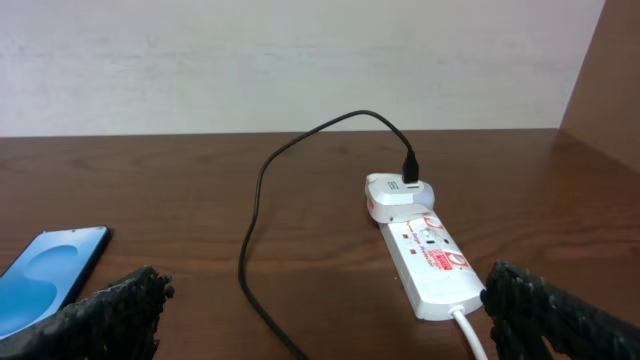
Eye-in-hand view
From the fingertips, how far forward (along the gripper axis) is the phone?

15.5 centimeters

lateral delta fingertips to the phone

25.1 centimeters to the left

